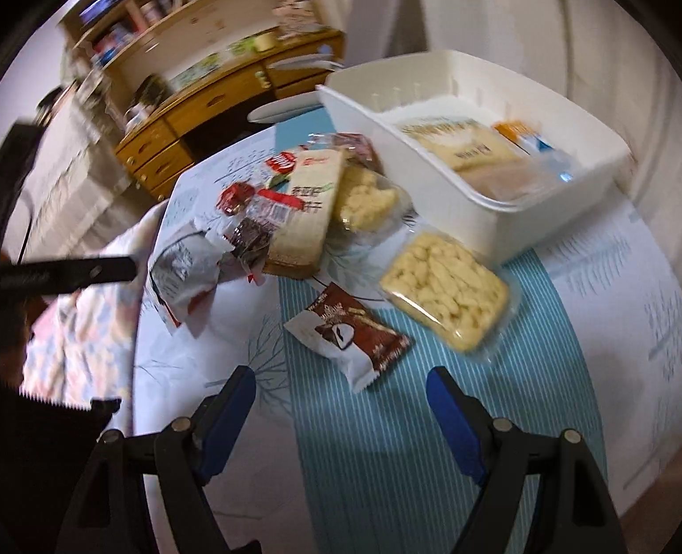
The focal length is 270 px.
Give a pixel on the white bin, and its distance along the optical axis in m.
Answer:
(561, 205), 0.144 m

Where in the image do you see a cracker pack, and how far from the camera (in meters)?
(446, 289), 0.169 meters

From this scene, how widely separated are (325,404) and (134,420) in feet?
0.773

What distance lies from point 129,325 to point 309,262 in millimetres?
488

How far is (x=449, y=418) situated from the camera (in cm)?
8.5

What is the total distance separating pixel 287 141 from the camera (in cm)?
38.1

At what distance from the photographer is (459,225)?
0.165 meters

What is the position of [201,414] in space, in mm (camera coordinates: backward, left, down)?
(-75, 48, 46)

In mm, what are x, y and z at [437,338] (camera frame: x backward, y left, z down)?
(-182, -70, 43)

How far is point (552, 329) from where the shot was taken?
0.158m

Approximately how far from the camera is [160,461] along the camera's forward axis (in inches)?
1.96

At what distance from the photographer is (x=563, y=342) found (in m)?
0.151

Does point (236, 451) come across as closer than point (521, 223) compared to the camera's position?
No

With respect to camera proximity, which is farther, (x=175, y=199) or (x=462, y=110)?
(x=175, y=199)

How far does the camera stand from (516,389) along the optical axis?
14.7 centimetres

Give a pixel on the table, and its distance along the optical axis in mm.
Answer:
[428, 456], 142 mm

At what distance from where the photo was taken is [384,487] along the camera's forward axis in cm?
13.7

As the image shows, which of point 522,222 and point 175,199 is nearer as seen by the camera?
point 522,222

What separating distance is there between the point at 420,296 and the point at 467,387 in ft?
0.235

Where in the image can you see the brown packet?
(349, 337)
